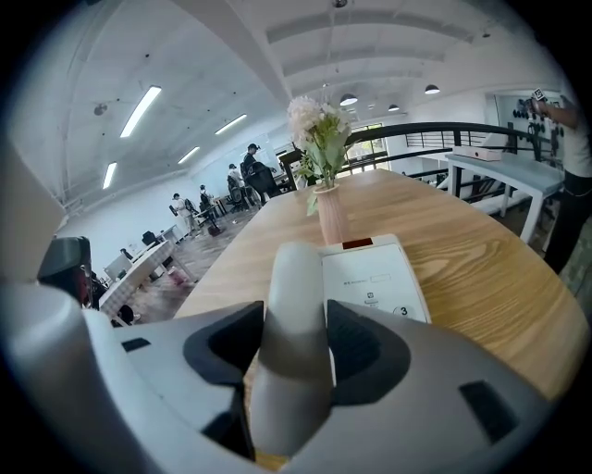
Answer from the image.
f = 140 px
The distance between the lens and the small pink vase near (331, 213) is 23.6 centimetres.
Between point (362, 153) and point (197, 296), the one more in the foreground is point (197, 296).
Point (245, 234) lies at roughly 55.6 centimetres from the camera.
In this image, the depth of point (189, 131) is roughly 348.7 centimetres.
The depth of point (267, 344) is 8.0 centimetres.
